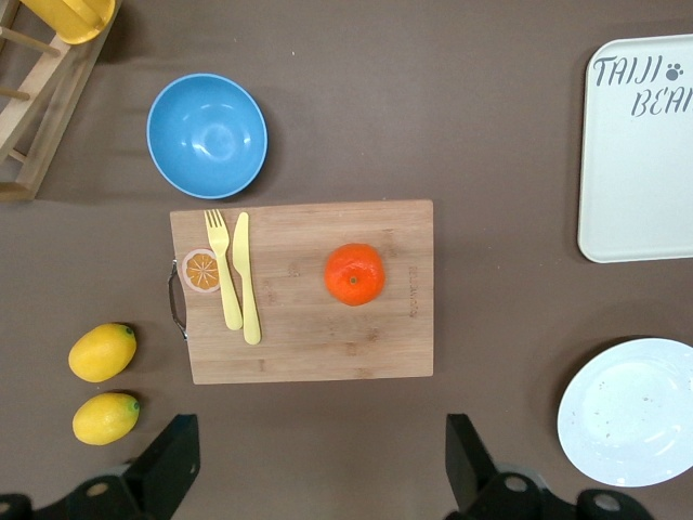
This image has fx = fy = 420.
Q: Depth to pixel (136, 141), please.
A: 0.519 meters.
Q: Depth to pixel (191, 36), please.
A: 0.494 meters.
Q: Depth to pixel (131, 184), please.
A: 0.531 meters.
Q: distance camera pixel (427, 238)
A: 0.531 meters.
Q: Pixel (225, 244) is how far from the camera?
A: 0.529 meters.
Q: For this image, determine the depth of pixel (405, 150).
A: 0.521 meters.
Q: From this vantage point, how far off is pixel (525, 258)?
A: 0.549 meters.
